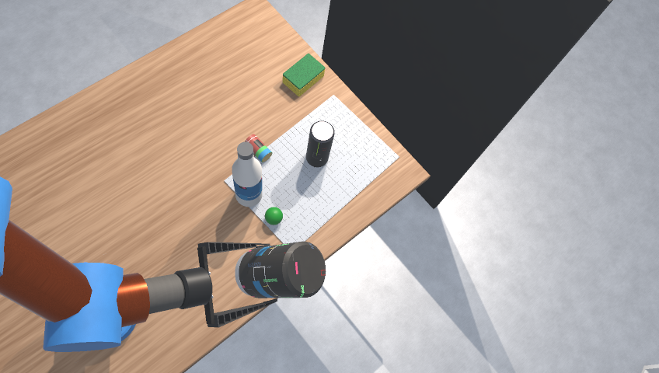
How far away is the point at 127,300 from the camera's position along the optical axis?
68.5cm

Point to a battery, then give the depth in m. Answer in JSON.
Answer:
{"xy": [259, 148], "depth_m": 1.218}

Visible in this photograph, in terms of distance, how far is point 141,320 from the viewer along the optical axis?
71.0cm

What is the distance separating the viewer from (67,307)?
626mm

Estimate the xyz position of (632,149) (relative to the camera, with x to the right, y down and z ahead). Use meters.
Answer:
(1.259, -0.153, 2.226)

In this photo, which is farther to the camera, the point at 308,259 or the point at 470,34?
the point at 470,34

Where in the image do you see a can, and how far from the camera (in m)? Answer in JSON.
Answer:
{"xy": [319, 143], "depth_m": 1.135}

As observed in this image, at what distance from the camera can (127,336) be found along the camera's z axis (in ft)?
3.495

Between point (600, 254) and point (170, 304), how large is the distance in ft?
5.892

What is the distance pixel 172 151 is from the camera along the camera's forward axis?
123.0 cm

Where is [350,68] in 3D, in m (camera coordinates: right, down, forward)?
(0.076, -0.417, 1.898)

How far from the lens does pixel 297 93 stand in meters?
1.313

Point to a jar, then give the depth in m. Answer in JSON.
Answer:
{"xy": [281, 271], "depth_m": 0.810}

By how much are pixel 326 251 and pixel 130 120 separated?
21.62 inches

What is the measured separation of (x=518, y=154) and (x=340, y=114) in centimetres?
112.0

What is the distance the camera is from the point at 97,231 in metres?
1.143

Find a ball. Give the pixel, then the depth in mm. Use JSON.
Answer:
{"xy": [273, 215], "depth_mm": 1154}

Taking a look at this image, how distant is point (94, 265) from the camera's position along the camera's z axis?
0.665 metres

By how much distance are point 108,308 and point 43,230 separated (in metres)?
0.579

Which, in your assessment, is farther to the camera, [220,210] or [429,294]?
[429,294]

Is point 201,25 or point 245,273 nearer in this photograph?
point 245,273
